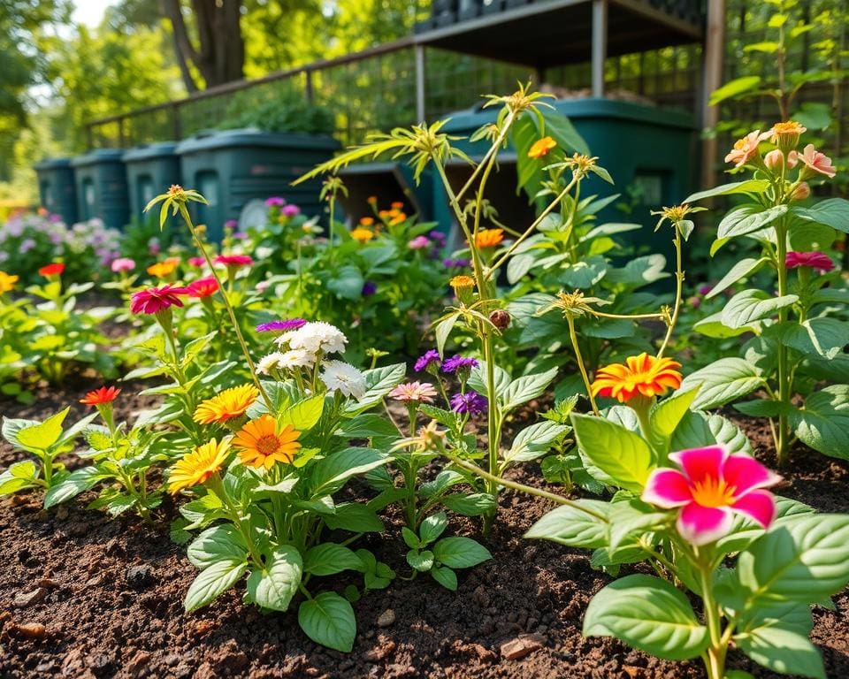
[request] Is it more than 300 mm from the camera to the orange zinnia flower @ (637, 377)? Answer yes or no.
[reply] Yes.
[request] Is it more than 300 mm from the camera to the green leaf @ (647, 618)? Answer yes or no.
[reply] Yes.
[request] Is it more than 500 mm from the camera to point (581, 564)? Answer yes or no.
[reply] Yes.
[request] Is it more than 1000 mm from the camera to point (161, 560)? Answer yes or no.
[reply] No.
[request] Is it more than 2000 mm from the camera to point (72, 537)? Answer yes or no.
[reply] No.
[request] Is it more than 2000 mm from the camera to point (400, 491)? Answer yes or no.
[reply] No.
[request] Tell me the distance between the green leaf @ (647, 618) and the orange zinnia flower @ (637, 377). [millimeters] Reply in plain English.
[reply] Straight-line distance, the green leaf @ (647, 618) to the orange zinnia flower @ (637, 377): 150 mm.
